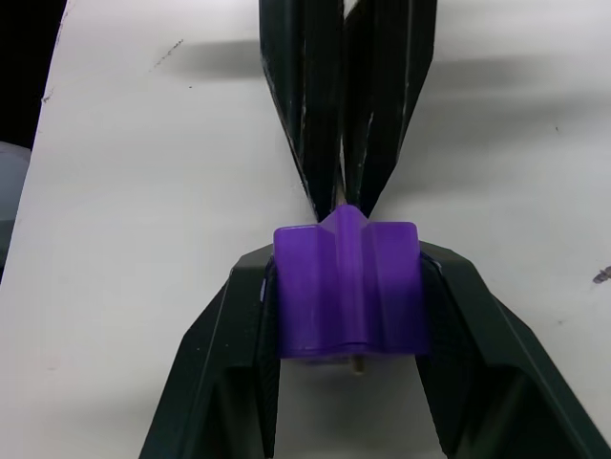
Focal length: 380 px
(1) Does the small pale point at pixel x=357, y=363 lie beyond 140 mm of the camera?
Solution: No
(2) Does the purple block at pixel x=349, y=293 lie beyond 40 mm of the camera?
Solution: Yes
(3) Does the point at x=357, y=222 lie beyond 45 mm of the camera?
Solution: Yes
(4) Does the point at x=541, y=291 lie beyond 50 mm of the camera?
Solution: Yes
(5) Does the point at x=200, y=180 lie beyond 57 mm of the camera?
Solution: Yes
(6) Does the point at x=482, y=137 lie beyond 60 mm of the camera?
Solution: Yes
